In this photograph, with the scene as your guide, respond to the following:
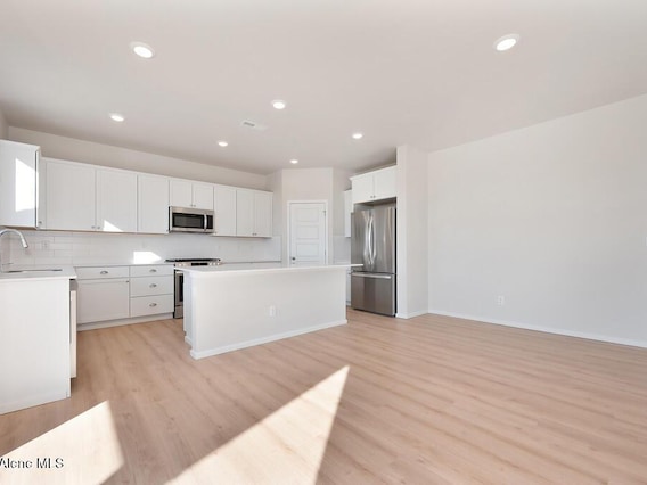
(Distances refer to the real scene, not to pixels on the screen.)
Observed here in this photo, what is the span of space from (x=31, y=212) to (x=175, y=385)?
2.80 meters

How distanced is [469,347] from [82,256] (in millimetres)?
5098

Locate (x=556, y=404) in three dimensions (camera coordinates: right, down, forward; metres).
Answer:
(1.57, 1.10, 2.15)

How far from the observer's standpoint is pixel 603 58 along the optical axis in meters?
2.63

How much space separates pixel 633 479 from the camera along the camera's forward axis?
4.80ft

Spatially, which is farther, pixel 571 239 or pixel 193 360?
pixel 571 239

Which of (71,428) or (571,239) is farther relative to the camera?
(571,239)

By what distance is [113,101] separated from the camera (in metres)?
3.12

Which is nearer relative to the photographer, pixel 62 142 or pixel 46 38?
pixel 46 38

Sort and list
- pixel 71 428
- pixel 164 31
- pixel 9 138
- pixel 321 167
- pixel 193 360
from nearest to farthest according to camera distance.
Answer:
1. pixel 71 428
2. pixel 164 31
3. pixel 193 360
4. pixel 9 138
5. pixel 321 167

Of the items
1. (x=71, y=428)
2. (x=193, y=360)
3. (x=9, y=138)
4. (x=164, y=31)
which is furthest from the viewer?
(x=9, y=138)

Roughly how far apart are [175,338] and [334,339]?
1874 mm

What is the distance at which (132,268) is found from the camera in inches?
167

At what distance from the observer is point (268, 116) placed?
361 cm

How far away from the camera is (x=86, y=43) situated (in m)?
2.22

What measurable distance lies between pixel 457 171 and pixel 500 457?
406 cm

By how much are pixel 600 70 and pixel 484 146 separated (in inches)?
68.0

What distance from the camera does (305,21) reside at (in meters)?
2.08

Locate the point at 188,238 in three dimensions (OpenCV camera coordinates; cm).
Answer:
(-233, -7, 517)

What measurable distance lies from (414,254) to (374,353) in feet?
7.00

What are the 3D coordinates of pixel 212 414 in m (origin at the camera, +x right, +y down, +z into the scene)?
(-0.71, 1.09, 1.92)

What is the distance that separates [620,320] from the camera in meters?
3.52

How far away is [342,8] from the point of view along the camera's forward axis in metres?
1.98
